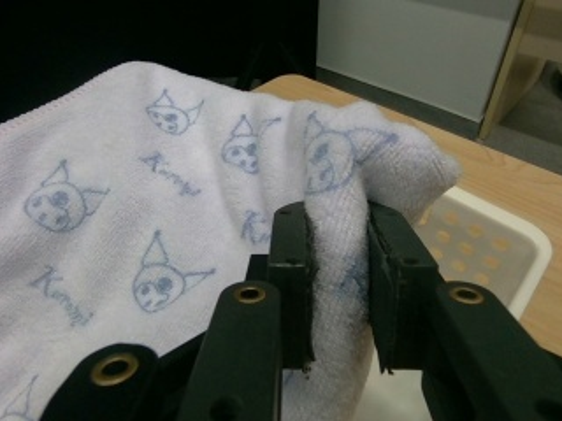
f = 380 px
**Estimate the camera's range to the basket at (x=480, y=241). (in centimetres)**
~20.9 centimetres

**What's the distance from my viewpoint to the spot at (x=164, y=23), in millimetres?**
~1009 millimetres

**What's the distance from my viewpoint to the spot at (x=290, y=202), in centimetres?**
~11.1 centimetres

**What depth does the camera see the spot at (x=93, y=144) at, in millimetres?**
~153 millimetres

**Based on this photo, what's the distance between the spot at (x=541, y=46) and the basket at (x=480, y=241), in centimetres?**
~117.7 centimetres

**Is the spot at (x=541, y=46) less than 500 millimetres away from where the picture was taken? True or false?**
false

